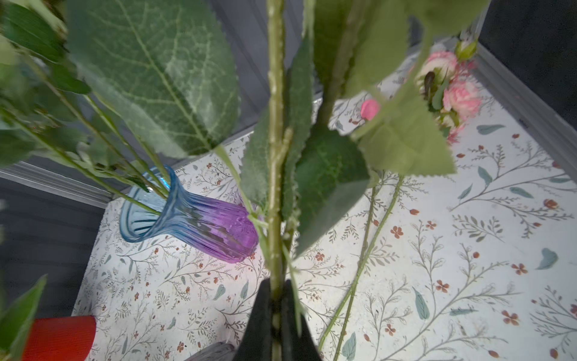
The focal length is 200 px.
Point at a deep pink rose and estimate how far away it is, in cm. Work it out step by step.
Position in the image: (461, 99)
Opposite edges: (455, 111), (472, 83)
Size in the image = √((472 - 455)² + (111 - 83)²) = 33 px
Actual size ≈ 4.7 cm
Depth = focal length × actual size / size in the image = 200 × 4.7 / 33 = 28.5 cm
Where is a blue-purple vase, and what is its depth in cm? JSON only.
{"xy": [211, 223], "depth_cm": 31.7}
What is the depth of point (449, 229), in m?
0.287
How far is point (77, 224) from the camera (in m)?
0.718
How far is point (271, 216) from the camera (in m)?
0.075
